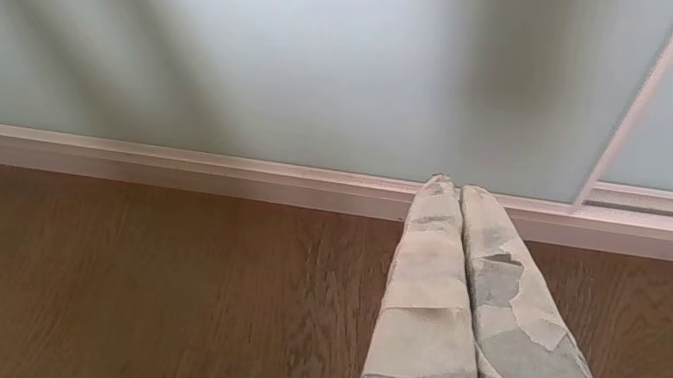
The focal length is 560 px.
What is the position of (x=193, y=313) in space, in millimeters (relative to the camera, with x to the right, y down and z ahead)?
(-184, 163, 736)

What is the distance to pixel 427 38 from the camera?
48.6cm

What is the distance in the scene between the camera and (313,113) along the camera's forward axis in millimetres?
627

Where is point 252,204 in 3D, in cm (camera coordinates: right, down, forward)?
(-11.7, 2.3, 80.8)

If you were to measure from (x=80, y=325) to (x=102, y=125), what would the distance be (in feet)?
0.851

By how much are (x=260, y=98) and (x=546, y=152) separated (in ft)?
1.047

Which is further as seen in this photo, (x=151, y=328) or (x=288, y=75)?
(x=151, y=328)

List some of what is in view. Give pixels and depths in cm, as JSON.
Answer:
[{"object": "wooden floor", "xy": [108, 328], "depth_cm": 73.5}]

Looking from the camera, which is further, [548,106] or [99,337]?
[99,337]

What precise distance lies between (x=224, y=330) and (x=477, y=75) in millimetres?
450

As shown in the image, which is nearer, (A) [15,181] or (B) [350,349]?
(B) [350,349]

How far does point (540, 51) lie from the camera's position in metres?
0.466

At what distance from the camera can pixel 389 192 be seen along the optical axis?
732 millimetres

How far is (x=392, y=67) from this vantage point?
0.530 m

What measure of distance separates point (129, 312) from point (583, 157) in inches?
23.42

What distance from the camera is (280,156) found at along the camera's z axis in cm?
73.1

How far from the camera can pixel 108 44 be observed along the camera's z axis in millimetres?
606

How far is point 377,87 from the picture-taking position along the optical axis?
1.842ft
